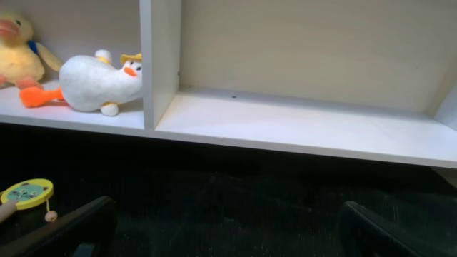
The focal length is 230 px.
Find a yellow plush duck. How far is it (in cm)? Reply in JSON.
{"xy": [21, 66], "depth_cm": 34.8}
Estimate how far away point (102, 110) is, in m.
0.322
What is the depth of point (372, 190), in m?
0.370
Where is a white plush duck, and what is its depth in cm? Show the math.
Location: (98, 86)
Endpoints: (79, 110), (84, 56)
Span in the image = √((84 - 79)² + (110 - 56)²) = 54 px
Physical span ≈ 7.3 cm
Distance from the camera = focal length × physical span / span in the image = 230 × 7.3 / 54 = 31.1 cm
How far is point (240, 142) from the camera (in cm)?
31.6
